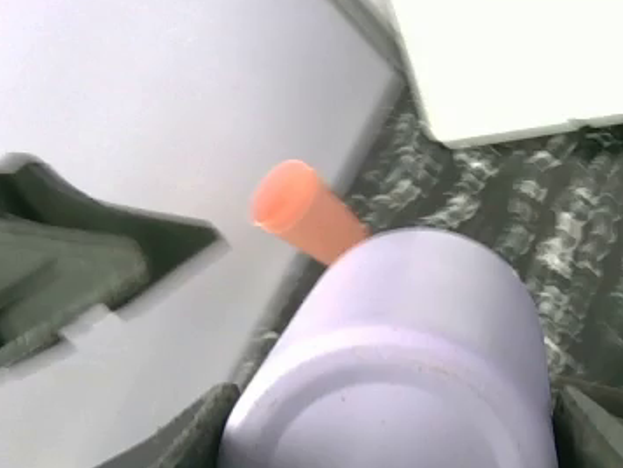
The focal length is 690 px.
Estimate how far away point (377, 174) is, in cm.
91.9
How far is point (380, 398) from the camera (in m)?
0.111
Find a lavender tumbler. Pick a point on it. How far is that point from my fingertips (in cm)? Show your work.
Where the fingertips would meet: pixel (399, 400), depth ≈ 14.9 cm
Lavender tumbler: pixel (387, 460), depth ≈ 11.3 cm
Forward = object depth - fingertip depth = 11.3 - 14.9 = -3.6 cm
Right of the fingertips ≈ -0.2 cm
Down from the fingertips ≈ 0.5 cm
Total distance = √(forward² + right² + down²) = √((-3.6)² + (-0.2)² + 0.5²) = 3.6 cm
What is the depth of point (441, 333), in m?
0.113
